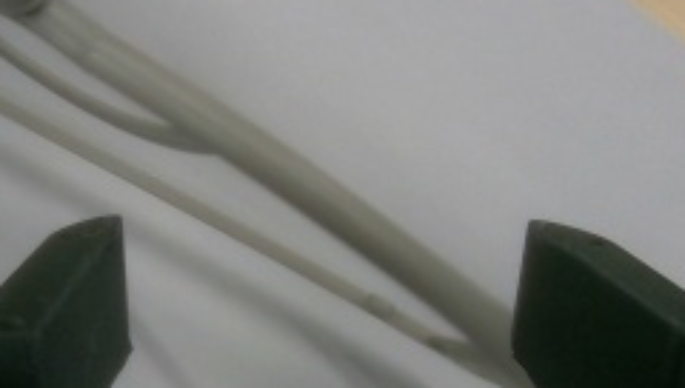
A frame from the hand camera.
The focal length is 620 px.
The depth of the spot at 683,126 exceeds that of the spot at 543,235 by 24.5 cm.
From the spot at 281,112 to the spot at 249,383 it is 13.1 cm.
In camera coordinates, the spot at 575,292 has a depth of 9.0 cm.
